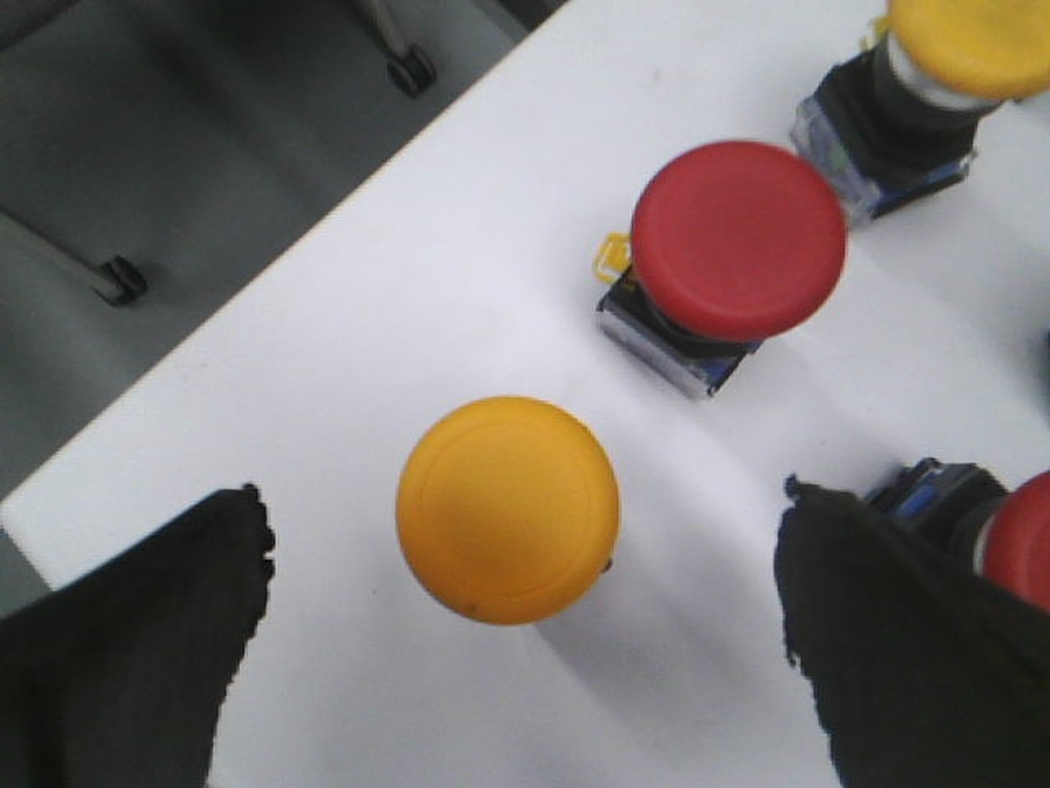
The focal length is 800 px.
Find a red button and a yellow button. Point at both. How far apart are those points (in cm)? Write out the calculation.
Red button: pixel (739, 225), depth ≈ 14.4 cm
Yellow button: pixel (509, 499), depth ≈ 13.5 cm
Difference across the image ≈ 6.2 cm
Depth difference = 14.4 - 13.5 = 0.9 cm
Total distance = √(difference across the image² + depth difference²) = √(6.2² + 0.9²) = 6.3 cm
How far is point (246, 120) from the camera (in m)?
1.042
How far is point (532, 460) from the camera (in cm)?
13.6
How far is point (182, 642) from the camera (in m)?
0.087
